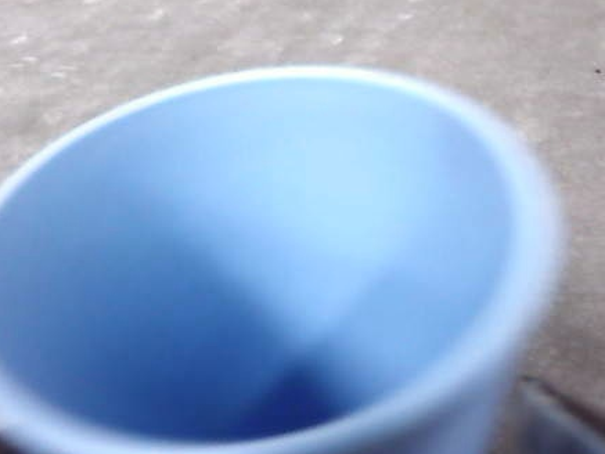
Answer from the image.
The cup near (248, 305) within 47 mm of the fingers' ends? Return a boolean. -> True
